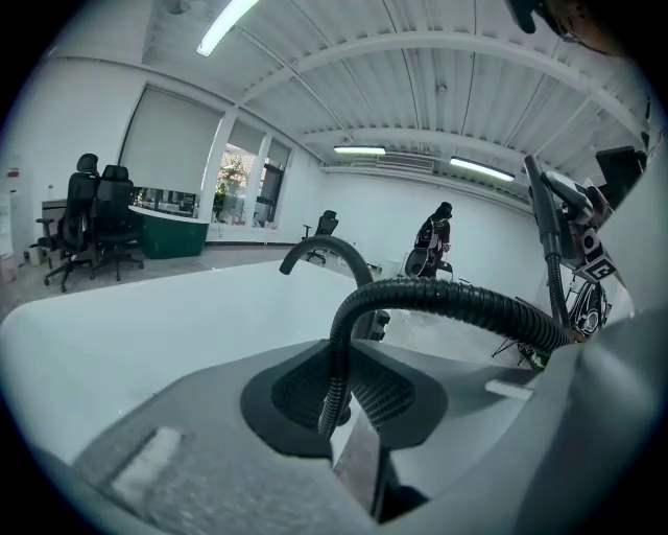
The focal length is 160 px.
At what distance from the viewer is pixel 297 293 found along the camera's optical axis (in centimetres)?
101.1

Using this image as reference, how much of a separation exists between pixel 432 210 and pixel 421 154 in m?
1.294

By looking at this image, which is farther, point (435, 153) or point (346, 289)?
point (435, 153)

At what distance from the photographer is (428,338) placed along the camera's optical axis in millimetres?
1469

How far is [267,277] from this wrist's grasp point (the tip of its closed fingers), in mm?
848

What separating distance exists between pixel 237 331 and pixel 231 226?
285.0 cm

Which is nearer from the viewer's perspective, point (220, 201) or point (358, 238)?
point (220, 201)

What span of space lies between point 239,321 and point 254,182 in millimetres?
3214

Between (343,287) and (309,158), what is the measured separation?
4225 mm

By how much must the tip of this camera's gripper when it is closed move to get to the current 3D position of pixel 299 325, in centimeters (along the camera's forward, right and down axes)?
(89.7, -25.4, 36.8)

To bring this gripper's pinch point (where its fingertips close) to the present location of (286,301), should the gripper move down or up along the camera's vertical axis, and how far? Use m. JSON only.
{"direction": "down", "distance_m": 0.192}

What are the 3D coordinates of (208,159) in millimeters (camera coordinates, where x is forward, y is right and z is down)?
(2009, -2241, -1833)

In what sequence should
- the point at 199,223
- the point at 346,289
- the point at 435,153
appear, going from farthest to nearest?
the point at 435,153, the point at 199,223, the point at 346,289

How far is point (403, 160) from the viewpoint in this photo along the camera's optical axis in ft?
9.386

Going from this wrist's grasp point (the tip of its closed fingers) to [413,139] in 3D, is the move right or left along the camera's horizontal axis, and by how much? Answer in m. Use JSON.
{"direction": "right", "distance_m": 1.319}

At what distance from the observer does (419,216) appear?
11.150ft

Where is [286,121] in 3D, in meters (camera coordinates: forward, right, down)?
(2.552, -1.026, -2.971)

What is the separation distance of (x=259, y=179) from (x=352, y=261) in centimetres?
364.7

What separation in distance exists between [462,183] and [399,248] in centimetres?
209.1

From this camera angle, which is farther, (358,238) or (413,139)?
(358,238)

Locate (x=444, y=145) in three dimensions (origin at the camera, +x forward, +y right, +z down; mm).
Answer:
(2079, 1941, -2102)

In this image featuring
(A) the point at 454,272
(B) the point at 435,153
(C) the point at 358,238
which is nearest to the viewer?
(B) the point at 435,153

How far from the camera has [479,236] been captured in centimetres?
277.9

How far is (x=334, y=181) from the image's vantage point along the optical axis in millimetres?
4319

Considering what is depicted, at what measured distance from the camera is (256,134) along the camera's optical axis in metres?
2.493

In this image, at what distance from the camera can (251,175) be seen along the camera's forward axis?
2.812m

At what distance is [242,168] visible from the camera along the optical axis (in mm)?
2633
